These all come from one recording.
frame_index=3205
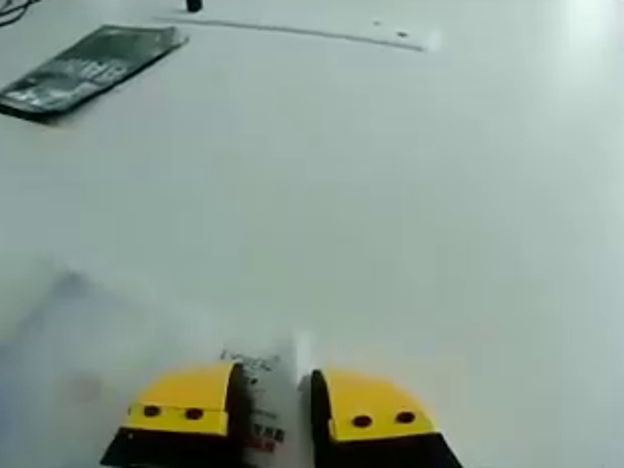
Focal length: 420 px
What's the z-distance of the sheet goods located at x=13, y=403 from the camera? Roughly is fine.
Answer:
I'd say 0.12 m.
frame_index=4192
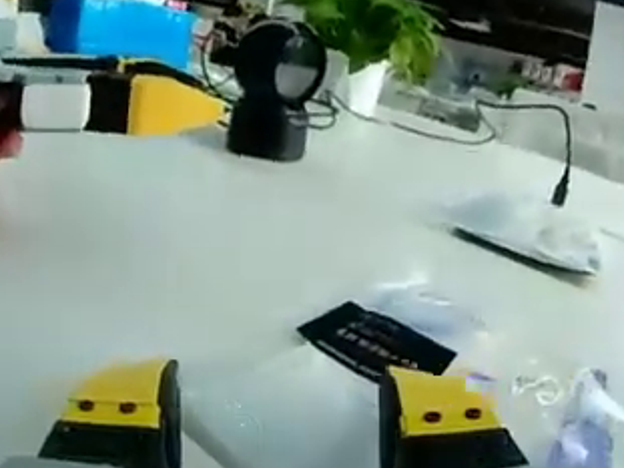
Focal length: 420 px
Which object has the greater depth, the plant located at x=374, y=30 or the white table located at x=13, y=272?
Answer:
The plant.
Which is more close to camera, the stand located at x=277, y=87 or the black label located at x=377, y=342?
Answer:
The black label is in front.
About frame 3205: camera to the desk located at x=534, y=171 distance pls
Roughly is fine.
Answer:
0.20 m.
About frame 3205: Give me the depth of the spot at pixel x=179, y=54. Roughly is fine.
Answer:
Estimated at 0.32 m.
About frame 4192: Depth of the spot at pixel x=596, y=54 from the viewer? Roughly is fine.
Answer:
Close to 3.81 m.
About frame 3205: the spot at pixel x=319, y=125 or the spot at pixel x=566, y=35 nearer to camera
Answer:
The spot at pixel x=319, y=125 is closest.
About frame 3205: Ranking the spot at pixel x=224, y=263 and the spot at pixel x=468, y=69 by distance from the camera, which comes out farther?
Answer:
The spot at pixel x=468, y=69 is the farther one.
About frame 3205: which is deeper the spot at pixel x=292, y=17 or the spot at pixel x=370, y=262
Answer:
The spot at pixel x=292, y=17 lies farther out.
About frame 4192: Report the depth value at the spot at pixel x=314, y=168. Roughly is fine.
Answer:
0.41 m, roughly.
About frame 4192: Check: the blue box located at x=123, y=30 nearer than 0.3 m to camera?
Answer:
No
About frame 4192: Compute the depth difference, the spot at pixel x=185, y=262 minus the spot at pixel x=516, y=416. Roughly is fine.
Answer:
Roughly 0.07 m farther from the camera.
